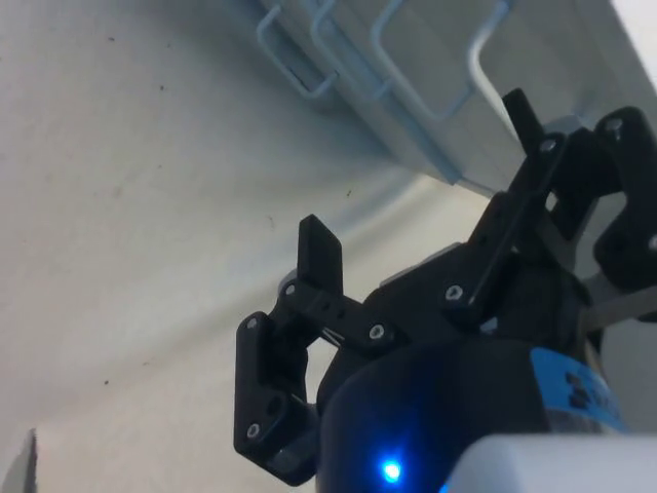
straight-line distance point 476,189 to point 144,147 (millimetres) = 263
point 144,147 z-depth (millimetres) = 487
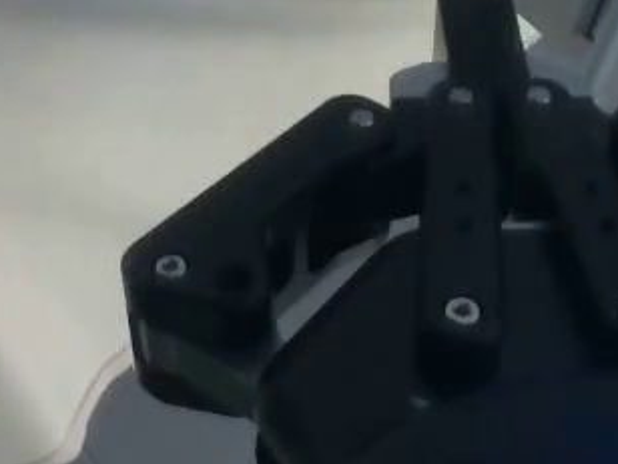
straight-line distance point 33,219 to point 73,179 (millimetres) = 26
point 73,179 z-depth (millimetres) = 552
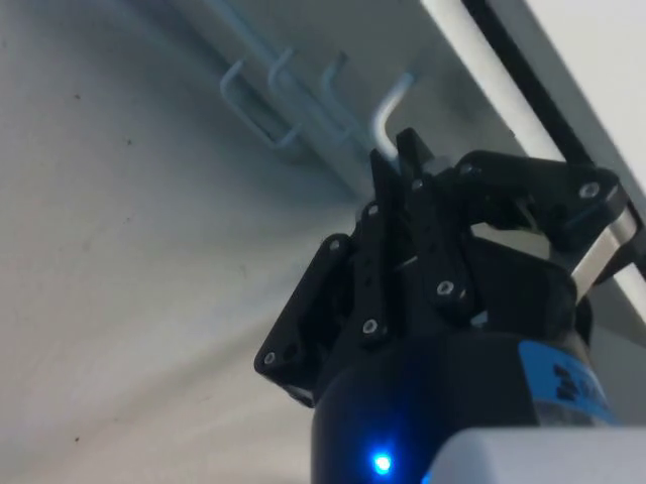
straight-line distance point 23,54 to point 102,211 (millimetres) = 122
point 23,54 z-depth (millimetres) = 429
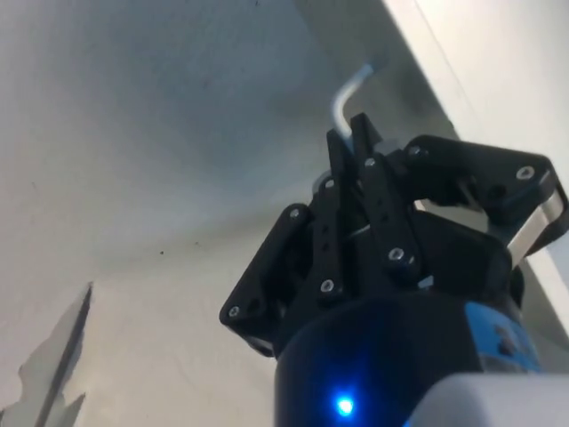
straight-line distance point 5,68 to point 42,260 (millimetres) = 168
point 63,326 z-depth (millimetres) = 518
